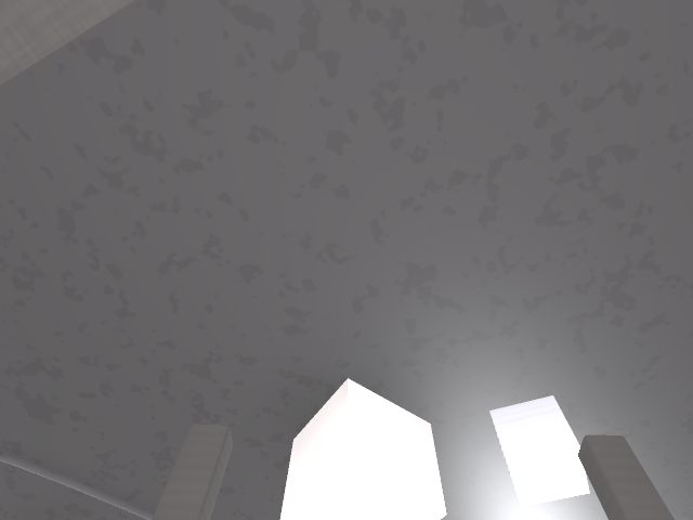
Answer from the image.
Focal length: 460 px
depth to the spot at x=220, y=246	170mm.
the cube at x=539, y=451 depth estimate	177mm.
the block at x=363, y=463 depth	162mm.
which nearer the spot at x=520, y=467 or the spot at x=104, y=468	The spot at x=520, y=467.
